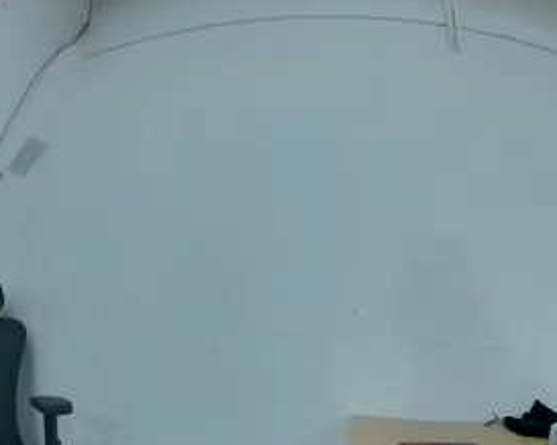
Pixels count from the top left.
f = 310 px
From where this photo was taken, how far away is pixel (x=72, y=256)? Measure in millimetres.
Roughly 1065 mm

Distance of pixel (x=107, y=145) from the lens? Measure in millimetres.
Roughly 1170 mm

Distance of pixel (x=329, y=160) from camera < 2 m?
Yes

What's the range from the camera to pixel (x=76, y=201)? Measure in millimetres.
Roughly 1132 mm

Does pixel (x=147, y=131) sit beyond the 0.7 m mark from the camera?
Yes

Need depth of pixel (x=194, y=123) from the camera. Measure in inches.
Roughly 43.0 in

